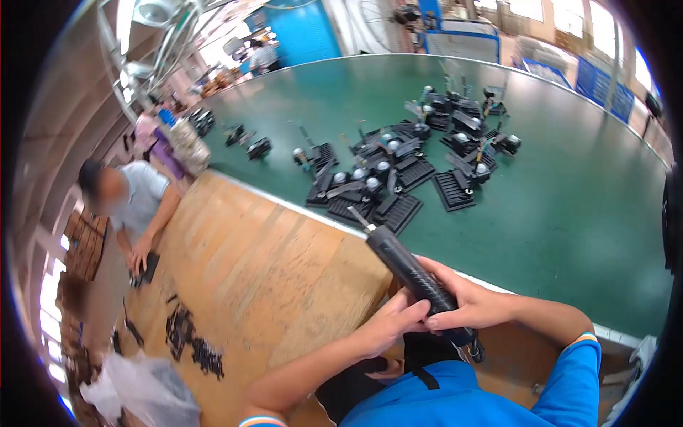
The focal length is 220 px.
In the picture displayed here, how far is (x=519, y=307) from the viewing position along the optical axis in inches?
7.30

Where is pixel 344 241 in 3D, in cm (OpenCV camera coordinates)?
(-0.5, 4.6, 43.3)

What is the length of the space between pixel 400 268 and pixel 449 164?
37.8cm

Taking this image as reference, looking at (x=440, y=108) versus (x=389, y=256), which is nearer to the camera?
(x=389, y=256)

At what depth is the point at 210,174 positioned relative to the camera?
2.752 feet

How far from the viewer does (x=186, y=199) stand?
0.78m

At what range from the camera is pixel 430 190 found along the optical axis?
1.575 feet

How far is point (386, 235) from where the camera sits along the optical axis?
25.4 centimetres

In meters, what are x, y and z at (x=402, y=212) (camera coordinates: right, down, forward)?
(0.116, -0.011, 0.449)

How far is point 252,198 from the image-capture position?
0.61 metres

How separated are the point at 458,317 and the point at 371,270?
0.665 feet

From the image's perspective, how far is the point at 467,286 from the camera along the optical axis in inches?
8.48

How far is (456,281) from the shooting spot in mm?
223

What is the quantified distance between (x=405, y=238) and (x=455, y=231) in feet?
0.35

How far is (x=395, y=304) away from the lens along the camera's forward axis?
24.6 cm

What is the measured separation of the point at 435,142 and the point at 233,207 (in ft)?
2.08

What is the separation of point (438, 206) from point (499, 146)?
11.84 inches

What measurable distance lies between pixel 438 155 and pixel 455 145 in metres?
0.06

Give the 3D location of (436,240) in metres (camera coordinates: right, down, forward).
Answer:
(0.174, 0.044, 0.403)
